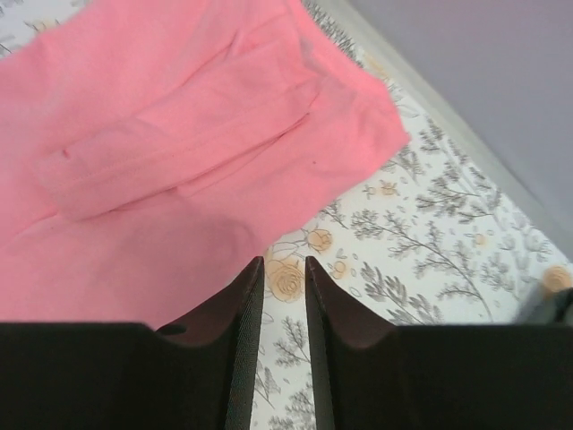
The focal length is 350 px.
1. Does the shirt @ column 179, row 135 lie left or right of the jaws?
Left
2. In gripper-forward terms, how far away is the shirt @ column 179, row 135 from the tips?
4.3 in
